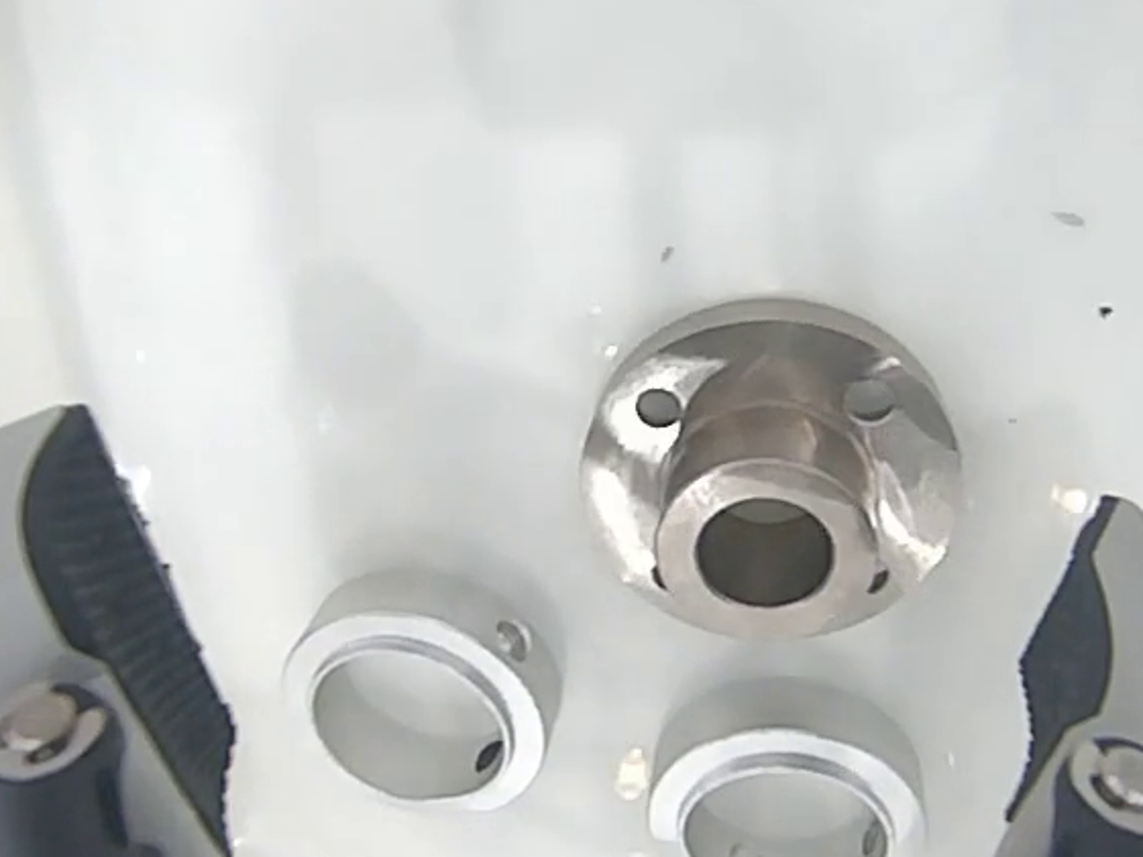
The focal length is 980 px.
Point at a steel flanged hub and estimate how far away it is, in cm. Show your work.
Location: (771, 511)
Opposite edges: (583, 469), (958, 469)
Apparent size = 958 - 583 = 375 px
Actual size ≈ 5.3 cm
Distance from the camera = focal length * actual size / apparent size = 980 * 5.3 / 375 = 13.9 cm
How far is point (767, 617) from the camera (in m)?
0.137
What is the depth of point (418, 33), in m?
0.131
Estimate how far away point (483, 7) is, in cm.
12.8
